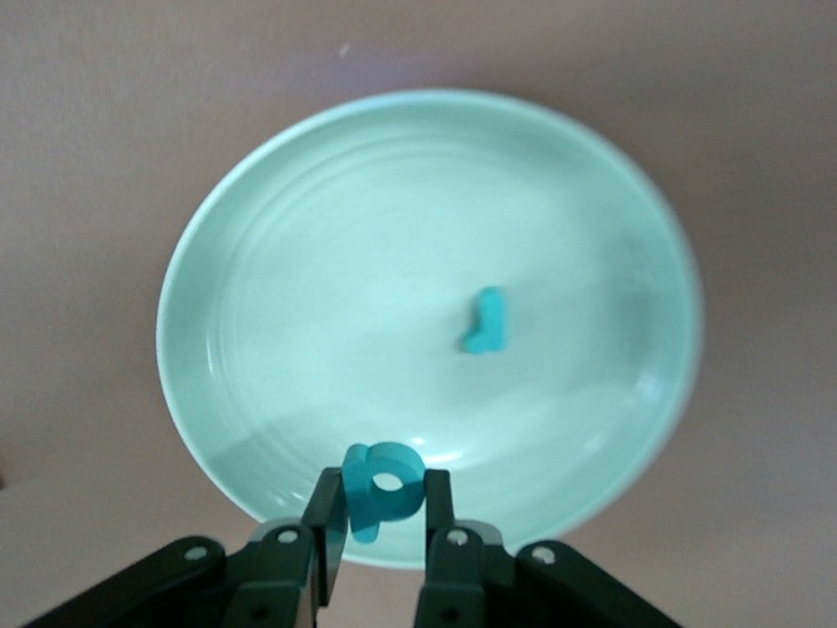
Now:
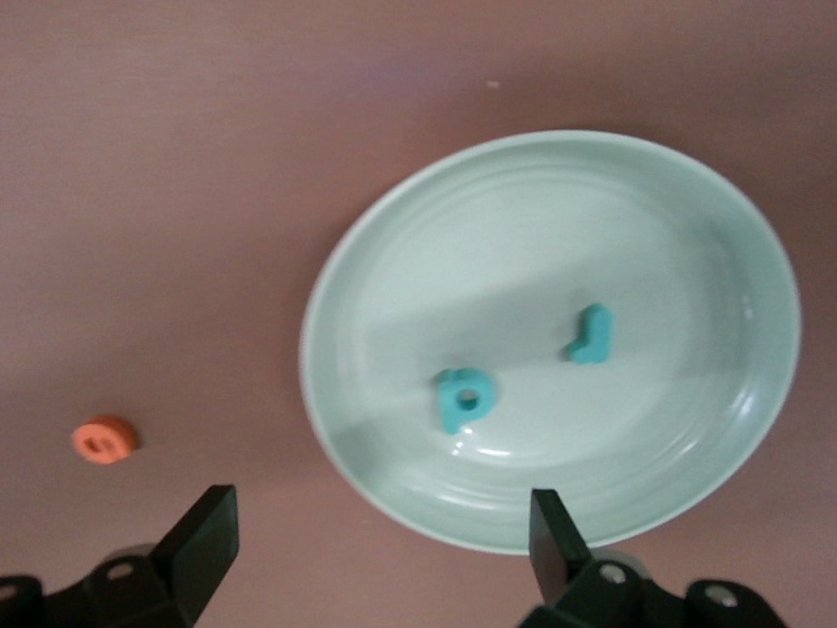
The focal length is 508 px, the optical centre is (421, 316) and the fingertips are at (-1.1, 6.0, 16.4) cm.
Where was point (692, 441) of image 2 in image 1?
[595, 435]
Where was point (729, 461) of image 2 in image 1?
[630, 455]
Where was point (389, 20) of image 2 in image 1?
out of view
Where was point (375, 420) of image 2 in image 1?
[259, 433]
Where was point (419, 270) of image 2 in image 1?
[288, 261]
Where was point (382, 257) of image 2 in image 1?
[242, 249]
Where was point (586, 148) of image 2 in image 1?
[458, 113]
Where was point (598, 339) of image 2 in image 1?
[492, 326]
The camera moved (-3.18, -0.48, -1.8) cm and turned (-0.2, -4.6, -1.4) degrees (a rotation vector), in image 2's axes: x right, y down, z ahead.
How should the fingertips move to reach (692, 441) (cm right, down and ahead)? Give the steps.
In image 1: (595, 435)
Lens distortion: small
Without the rotation = (595, 435) rotated by (0.2, 4.6, 1.4) degrees = (639, 442)
Parallax in x = 639 − 692 = -53 px
Pixels from centre = 639 − 421 = 218 px
Depth = (focal length × move right − pixels from centre × move ahead) / parallax = (508 × (-3.18) − 218 × (-1.8)) / (-53) = (-1615.44 − (-392.4)) / (-53) = -1223.04 / (-53) = 23.1 cm
Right of the camera ≈ 12.4 cm
Down from the camera ≈ 5.8 cm
Offset = (right, down, depth) − fingertips = (12.4, 5.8, 23.1) − (-1.1, 6.0, 16.4) = (13.5, -0.2, 6.7) cm
Would closing now pinch that exact spot? no
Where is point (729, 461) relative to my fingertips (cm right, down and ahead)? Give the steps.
In image 1: (630, 455)
Lens distortion: small
Without the rotation = (630, 455) rotated by (0.2, 4.6, 1.4) degrees = (676, 464)
Parallax in x = 676 − 729 = -53 px
Pixels from centre = 676 − 421 = 255 px
Depth = (focal length × move right − pixels from centre × move ahead) / parallax = (508 × (-3.18) − 255 × (-1.8)) / (-53) = (-1615.44 − (-459)) / (-53) = -1156.44 / (-53) = 21.8 cm
Right of the camera = (x − centre x) × depth / focal length = (729 − 421) × 21.8 / 508 = 13.2 cm
Down from the camera = (y − centre y) × depth / focal length = (461 − 316) × 21.8 / 508 = 6.2 cm
Offset = (right, down, depth) − fingertips = (13.2, 6.2, 21.8) − (-1.1, 6.0, 16.4) = (14.3, 0.2, 5.4) cm
Would closing now pinch that exact spot? no
